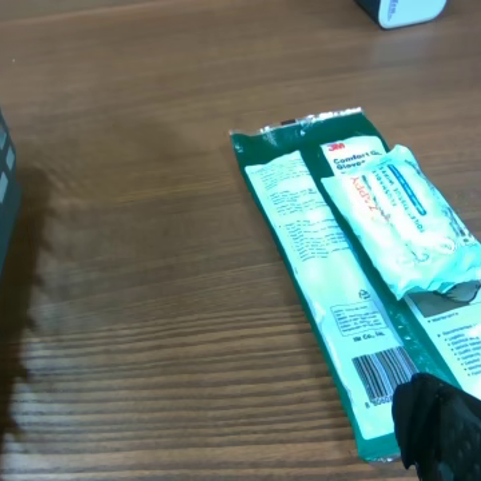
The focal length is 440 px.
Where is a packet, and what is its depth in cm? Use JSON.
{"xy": [428, 254], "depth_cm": 29.3}
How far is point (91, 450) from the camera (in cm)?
27.1
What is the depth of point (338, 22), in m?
0.547
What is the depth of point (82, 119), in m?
0.470
